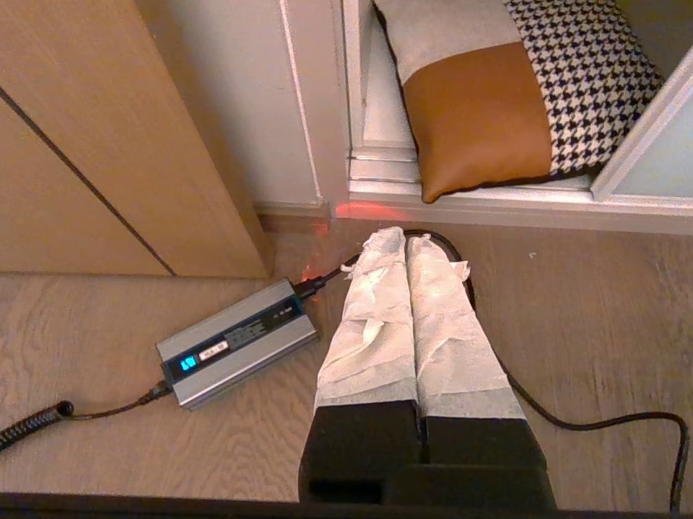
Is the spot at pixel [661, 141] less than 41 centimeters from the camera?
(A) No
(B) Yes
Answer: A
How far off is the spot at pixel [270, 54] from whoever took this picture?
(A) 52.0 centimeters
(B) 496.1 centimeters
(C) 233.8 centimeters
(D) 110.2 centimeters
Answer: A
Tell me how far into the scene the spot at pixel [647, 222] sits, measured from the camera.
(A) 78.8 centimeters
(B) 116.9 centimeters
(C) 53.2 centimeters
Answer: A
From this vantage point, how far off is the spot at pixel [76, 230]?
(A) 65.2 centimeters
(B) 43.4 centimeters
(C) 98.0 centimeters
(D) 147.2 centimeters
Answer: A
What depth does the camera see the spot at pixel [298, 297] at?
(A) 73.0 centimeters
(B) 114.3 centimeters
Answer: A
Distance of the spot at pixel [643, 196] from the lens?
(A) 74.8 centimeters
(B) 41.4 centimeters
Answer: A
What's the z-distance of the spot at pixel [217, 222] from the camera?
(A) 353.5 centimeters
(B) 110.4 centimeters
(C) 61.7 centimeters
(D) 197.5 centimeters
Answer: C
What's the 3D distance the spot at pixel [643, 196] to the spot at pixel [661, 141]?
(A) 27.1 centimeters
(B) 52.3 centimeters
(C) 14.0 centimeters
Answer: C
